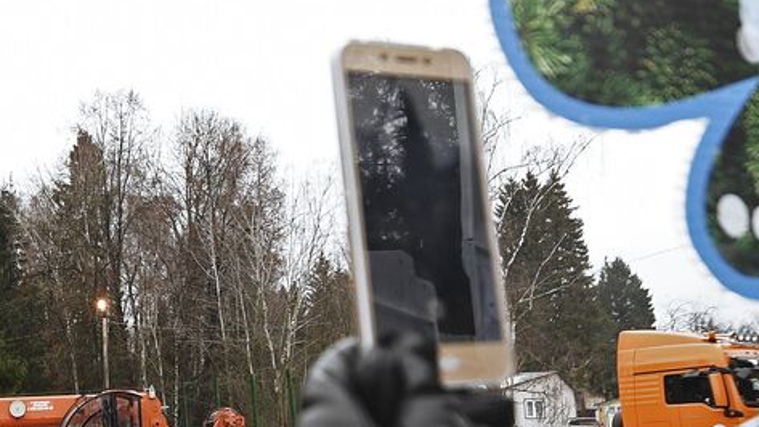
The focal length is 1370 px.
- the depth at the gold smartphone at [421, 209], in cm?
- 55.0 centimeters
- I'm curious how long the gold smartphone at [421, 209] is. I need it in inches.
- 5.5 inches
